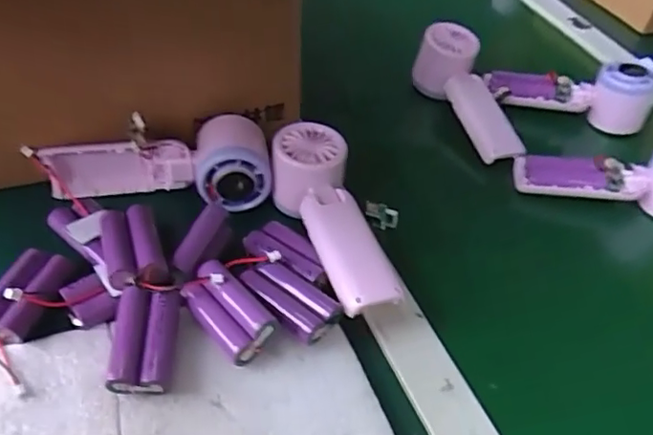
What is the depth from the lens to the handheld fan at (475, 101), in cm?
55.9
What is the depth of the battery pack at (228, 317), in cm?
35.6
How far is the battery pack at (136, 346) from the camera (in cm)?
34.4
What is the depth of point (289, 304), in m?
0.363
